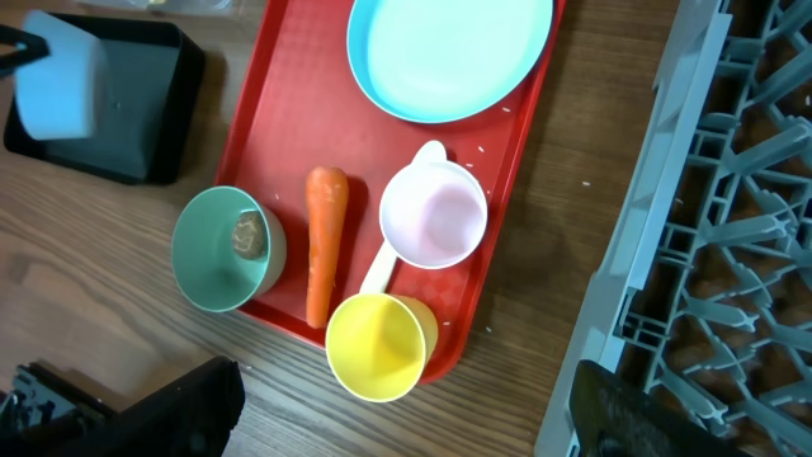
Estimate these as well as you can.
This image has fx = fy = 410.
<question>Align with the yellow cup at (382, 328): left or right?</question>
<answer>left</answer>
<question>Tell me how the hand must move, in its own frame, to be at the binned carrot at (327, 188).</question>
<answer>6.7 centimeters to the left, 4.9 centimeters down, 27.4 centimeters forward</answer>
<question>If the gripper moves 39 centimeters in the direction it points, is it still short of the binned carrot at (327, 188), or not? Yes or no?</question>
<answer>no</answer>
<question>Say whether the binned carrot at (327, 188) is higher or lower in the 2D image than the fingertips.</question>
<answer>higher</answer>
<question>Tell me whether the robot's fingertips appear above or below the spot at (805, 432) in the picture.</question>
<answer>above</answer>
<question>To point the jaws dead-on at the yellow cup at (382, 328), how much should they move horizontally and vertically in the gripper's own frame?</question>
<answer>1.8 centimeters to the left, 15.5 centimeters down</answer>
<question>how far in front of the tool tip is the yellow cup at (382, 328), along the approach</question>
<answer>21.6 centimeters</answer>
